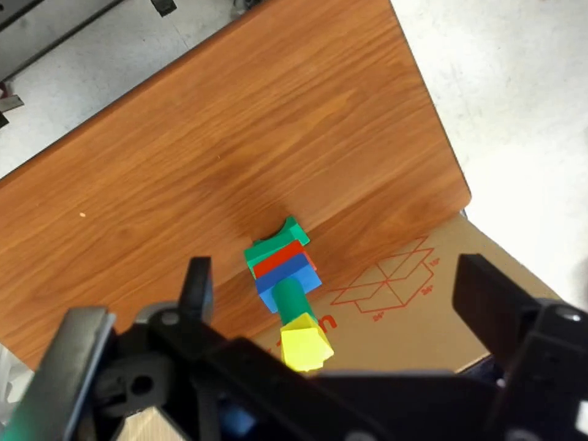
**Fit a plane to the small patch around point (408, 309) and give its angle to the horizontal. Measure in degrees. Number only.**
76

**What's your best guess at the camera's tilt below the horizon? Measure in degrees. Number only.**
64

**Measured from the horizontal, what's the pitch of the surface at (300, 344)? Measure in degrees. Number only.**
28

